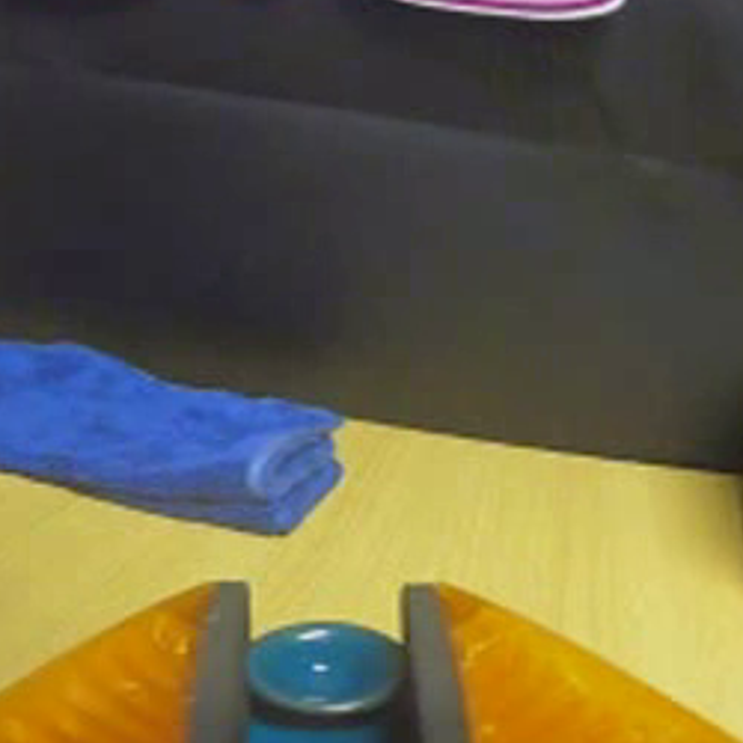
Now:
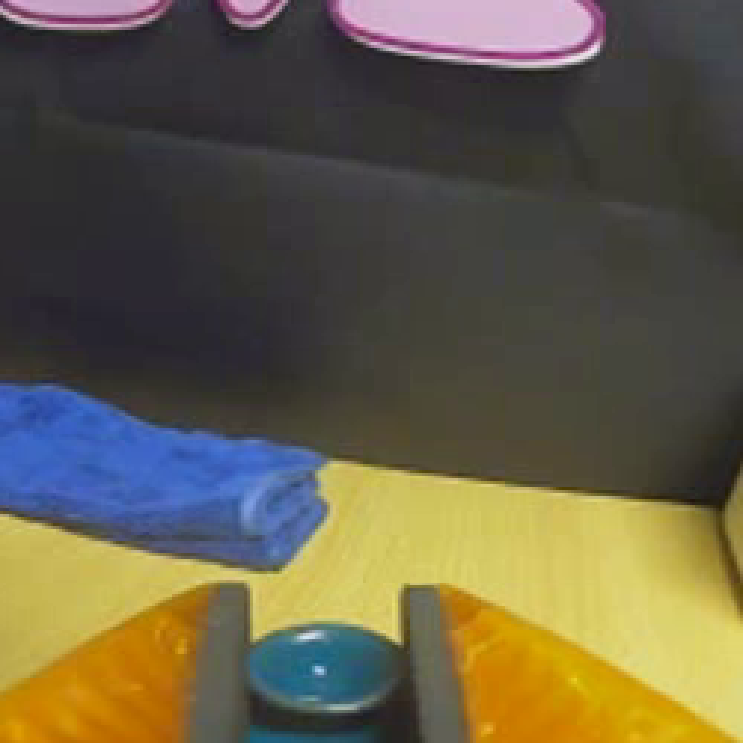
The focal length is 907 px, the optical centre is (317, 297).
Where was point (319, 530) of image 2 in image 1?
[331, 493]
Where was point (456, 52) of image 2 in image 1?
[476, 3]
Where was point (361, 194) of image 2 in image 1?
[379, 148]
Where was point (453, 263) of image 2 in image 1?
[474, 218]
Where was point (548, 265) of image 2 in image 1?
[572, 222]
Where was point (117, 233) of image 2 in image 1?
[133, 187]
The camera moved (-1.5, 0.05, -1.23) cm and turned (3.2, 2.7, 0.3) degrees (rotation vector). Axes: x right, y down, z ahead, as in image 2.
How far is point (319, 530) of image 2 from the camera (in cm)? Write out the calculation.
In image 1: (331, 493)
Lens distortion: too large to triangulate
Depth by eye ≈ 47.7 cm
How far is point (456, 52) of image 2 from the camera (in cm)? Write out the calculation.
In image 1: (476, 3)
Lens distortion: too large to triangulate
Depth by eye ≈ 49.8 cm
